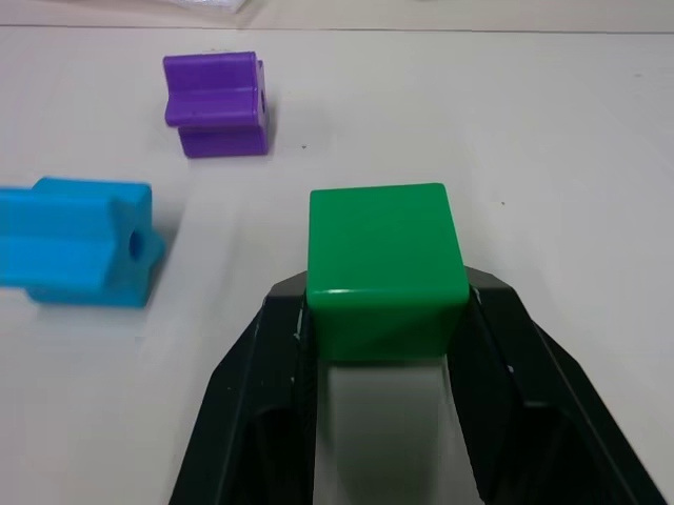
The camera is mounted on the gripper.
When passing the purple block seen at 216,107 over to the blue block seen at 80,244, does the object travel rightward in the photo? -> No
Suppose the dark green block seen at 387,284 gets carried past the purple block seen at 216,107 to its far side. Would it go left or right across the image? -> Left
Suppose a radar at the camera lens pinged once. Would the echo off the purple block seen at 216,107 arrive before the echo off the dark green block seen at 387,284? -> No
